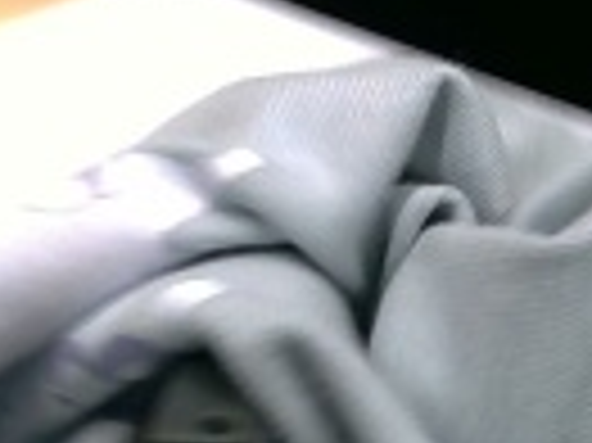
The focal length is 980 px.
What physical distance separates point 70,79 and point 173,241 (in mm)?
317

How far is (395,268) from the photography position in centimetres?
11.1

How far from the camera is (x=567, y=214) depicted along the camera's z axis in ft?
0.367

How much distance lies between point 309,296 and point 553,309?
0.024m

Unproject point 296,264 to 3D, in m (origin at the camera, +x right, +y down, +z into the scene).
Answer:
(0.000, 0.005, 0.107)

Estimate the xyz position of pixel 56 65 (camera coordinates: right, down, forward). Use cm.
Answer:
(-9.8, -6.4, 41.7)

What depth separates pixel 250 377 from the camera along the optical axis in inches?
3.53

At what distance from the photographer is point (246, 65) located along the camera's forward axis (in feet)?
1.360

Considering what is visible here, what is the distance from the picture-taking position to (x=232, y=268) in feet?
0.335

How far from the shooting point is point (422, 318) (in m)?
0.100

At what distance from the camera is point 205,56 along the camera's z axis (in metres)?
0.422

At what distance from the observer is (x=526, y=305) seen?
95 millimetres

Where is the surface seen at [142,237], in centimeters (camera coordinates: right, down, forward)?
(-1.6, 0.2, 10.4)

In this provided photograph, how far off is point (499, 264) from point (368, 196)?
2.2 cm

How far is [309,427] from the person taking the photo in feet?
0.285
